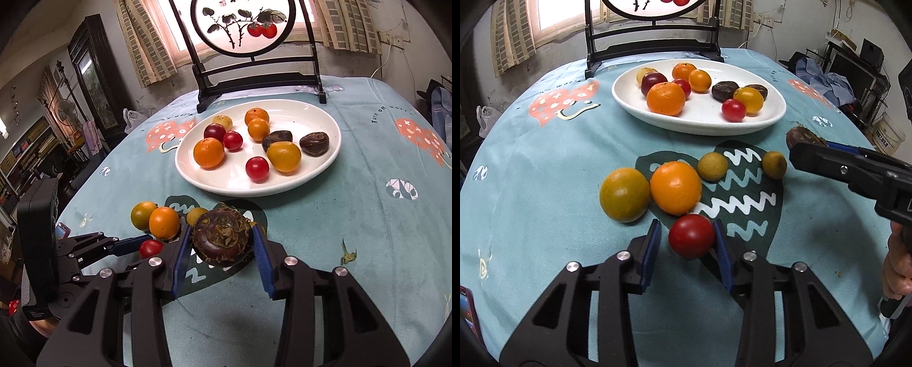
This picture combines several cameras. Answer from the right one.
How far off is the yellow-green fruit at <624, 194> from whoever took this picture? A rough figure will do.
11 centimeters
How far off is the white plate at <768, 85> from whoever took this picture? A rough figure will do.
25 centimeters
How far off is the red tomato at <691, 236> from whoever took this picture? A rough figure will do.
10 centimeters
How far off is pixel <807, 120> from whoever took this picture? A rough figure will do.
23 centimeters
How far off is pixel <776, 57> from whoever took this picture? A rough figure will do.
96 centimeters
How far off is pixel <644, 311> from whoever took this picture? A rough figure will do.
9 centimeters
